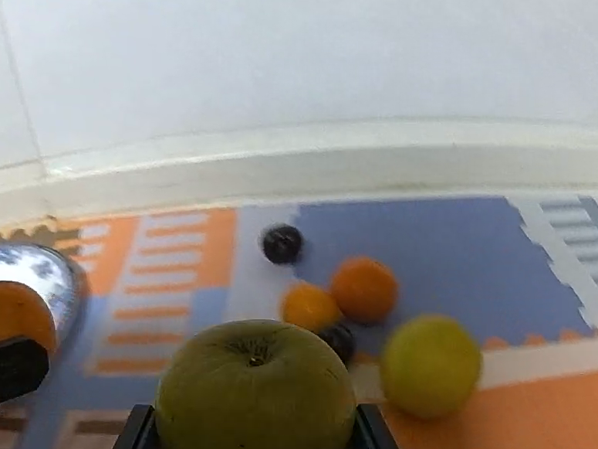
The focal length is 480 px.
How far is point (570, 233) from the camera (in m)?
0.330
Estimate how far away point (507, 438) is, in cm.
20.3
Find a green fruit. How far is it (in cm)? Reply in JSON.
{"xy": [253, 402], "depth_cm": 9.8}
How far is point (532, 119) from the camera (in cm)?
37.6
